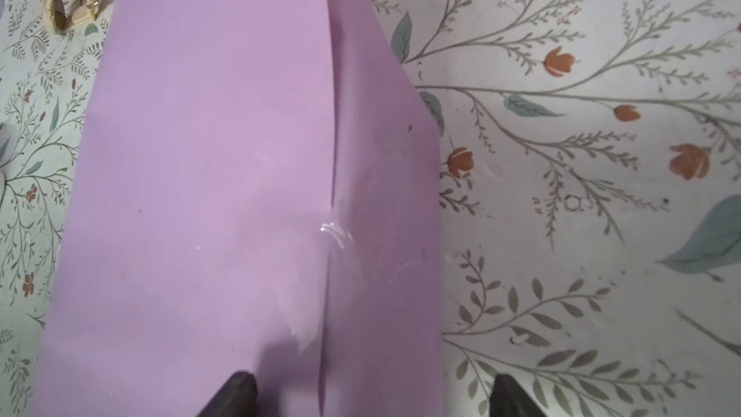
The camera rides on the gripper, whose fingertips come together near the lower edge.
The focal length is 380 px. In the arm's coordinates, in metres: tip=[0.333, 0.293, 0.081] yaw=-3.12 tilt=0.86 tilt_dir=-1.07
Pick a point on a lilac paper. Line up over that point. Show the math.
Lilac paper: at (189, 289)
Where the gripper would land: (370, 395)
Error right in the picture ≈ -0.051 m
Error up in the picture ≈ 0.024 m
Picture right, in the arm's axes = (cos(yaw), sin(yaw)) = (cos(-3.12), sin(-3.12)) = (-1.000, -0.022)
Picture up, in the arm's axes = (-sin(yaw), cos(yaw)) = (0.022, -1.000)
Move = error right × picture right + error up × picture up = -0.051 × (-1.000, -0.022) + 0.024 × (0.022, -1.000) = (0.052, -0.023) m
Target = tip + move = (0.333, 0.293) + (0.052, -0.023) = (0.385, 0.270) m
Length of the move = √(0.052² + (-0.023)²) = 0.057 m
Lined up already (within 0.02 m)? 0.057 ≥ 0.02, so no
